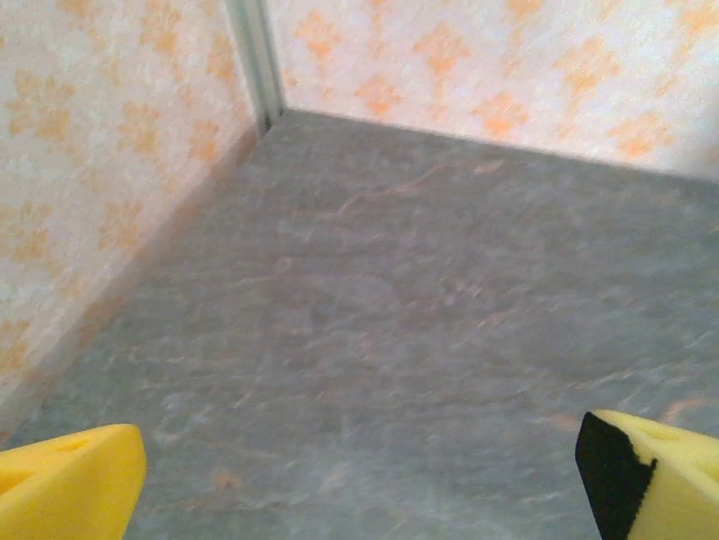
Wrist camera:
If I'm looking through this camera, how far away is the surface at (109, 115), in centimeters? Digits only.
38.0

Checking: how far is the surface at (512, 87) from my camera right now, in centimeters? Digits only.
46.3

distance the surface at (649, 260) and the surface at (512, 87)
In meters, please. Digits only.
0.220

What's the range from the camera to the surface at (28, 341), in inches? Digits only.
14.2

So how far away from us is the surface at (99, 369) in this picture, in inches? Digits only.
14.3

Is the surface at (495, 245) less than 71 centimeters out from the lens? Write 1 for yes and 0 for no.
1

